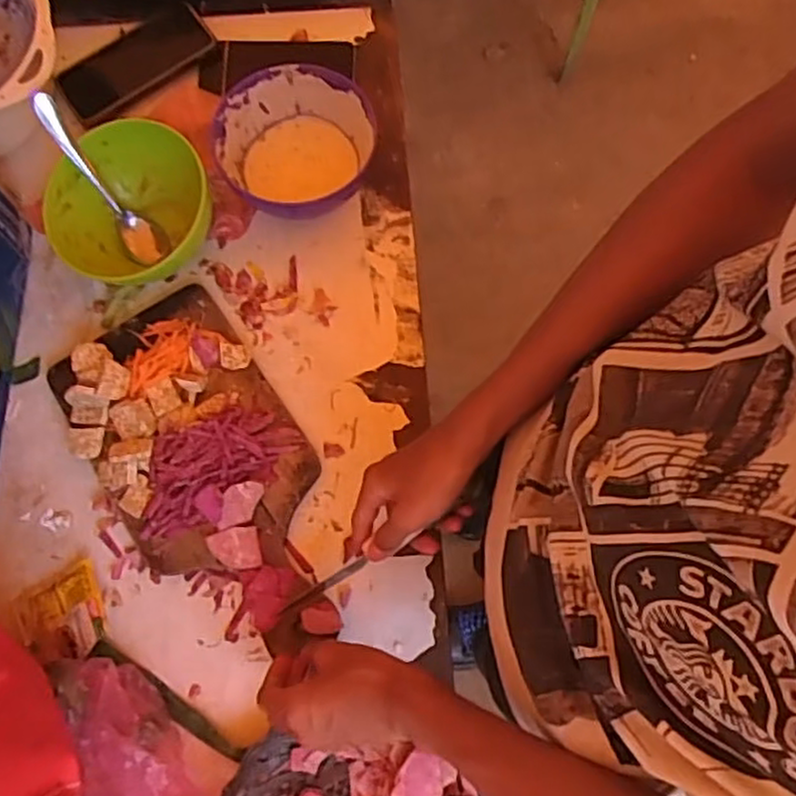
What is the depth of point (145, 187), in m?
0.625
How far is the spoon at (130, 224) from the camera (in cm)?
68.0
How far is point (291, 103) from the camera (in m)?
0.663
